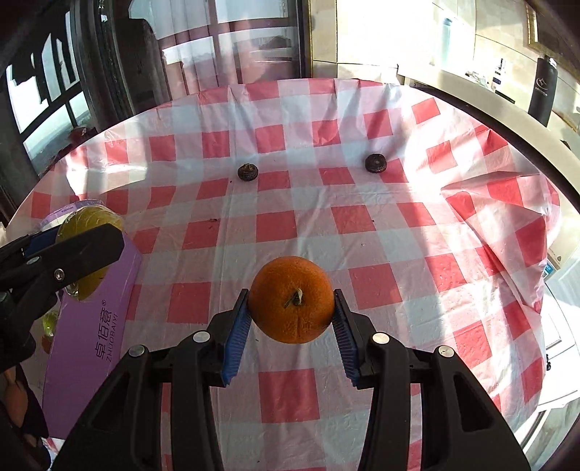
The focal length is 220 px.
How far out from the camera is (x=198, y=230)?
0.32 metres

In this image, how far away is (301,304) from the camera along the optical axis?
9.4 cm

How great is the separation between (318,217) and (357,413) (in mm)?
259

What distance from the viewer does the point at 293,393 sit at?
0.18m

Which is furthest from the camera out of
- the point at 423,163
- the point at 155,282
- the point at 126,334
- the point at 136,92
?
the point at 136,92

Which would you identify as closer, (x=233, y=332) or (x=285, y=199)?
(x=233, y=332)

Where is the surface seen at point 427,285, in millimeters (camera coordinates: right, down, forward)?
(172, 56, 240)

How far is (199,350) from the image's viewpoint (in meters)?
0.07

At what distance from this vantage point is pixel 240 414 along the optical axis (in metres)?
0.17

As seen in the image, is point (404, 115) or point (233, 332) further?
point (404, 115)

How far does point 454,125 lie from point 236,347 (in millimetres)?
429

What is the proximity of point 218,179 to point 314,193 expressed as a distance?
0.620 feet

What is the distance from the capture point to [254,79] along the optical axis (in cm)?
53.6

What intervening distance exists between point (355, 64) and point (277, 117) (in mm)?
272

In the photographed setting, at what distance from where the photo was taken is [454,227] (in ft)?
0.98

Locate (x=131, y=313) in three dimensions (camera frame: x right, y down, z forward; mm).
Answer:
(-215, 98, 233)

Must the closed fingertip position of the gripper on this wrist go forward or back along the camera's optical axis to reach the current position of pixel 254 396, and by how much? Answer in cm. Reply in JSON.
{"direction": "forward", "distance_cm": 4.8}

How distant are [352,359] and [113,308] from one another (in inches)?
10.89

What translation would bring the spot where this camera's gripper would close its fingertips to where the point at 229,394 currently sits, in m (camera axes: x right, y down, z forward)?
(-0.063, 0.117, 0.049)

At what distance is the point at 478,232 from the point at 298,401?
36.0 centimetres

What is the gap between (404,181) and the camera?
0.38 meters

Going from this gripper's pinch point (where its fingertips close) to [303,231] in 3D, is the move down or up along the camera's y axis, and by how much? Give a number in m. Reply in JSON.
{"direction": "up", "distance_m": 0.049}

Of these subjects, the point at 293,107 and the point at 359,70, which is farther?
the point at 359,70

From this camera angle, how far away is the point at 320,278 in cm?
10.2

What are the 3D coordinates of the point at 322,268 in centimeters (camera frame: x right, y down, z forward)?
(3.8, 3.3, 26.8)

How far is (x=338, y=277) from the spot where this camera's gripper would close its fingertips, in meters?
0.14

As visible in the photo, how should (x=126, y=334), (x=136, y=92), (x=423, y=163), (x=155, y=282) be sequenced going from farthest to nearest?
(x=136, y=92)
(x=423, y=163)
(x=155, y=282)
(x=126, y=334)
